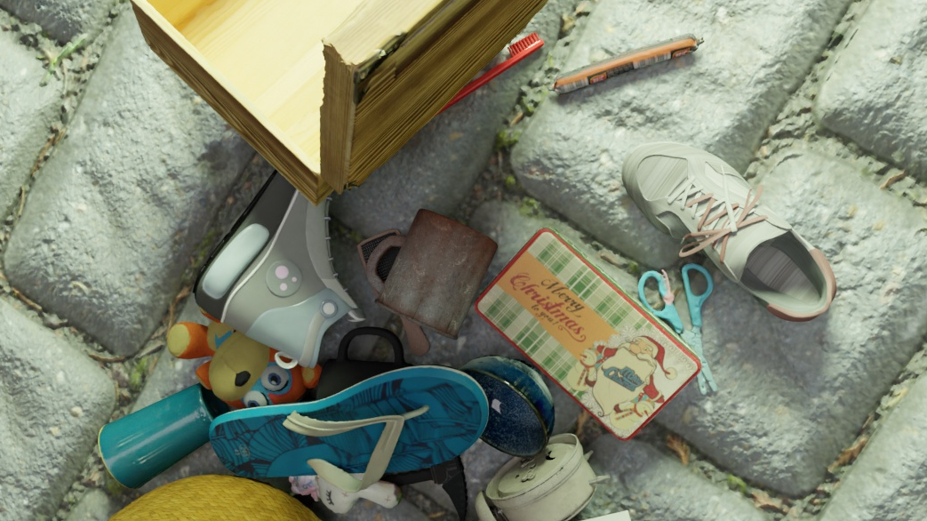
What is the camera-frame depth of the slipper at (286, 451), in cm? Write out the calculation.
Opposite edges: (224, 465), (487, 400)
Real size across the view ≈ 25.8 cm
Apparent size = √((487 − 224)² + (465 − 400)²) = 271 px
Focal length ≈ 820 px
Depth = focal length × real size / apparent size = 820 × 25.8 / 271 = 78.1 cm
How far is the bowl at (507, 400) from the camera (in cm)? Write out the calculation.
Opposite edges: (510, 358), (510, 455)
Real size across the view ≈ 9.6 cm
Apparent size = 455 − 358 = 97 px
Depth = focal length × real size / apparent size = 820 × 9.6 / 97 = 81.2 cm
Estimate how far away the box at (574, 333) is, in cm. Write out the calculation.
Opposite edges: (507, 262), (667, 403)
Real size across the view ≈ 20.9 cm
Apparent size = √((667 − 507)² + (403 − 262)²) = 213 px
Depth = focal length × real size / apparent size = 820 × 20.9 / 213 = 80.5 cm
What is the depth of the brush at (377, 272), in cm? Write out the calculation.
Opposite edges: (385, 230), (414, 355)
Real size across the view ≈ 13.4 cm
Apparent size = √((414 − 385)² + (355 − 230)²) = 128 px
Depth = focal length × real size / apparent size = 820 × 13.4 / 128 = 85.8 cm
